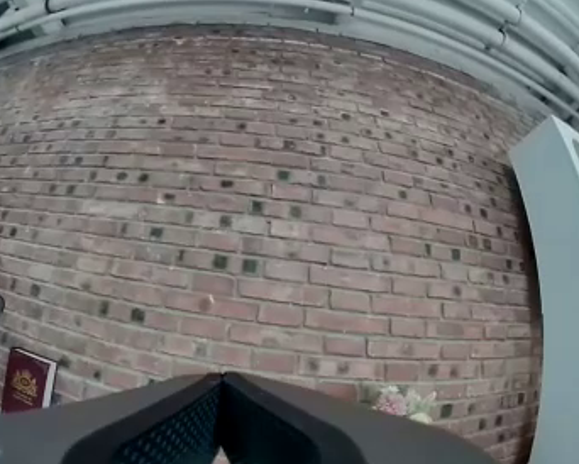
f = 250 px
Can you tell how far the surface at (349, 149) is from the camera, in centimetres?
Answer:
86.3 centimetres from the camera.
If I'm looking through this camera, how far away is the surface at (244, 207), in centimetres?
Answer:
I'd say 72.1 centimetres.
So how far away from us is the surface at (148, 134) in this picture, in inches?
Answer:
About 30.0 inches from the camera.
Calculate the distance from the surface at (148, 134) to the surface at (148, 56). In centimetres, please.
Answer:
It comes to 51.1 centimetres.
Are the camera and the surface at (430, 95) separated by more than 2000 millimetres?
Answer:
no
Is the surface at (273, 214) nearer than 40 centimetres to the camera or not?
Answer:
no
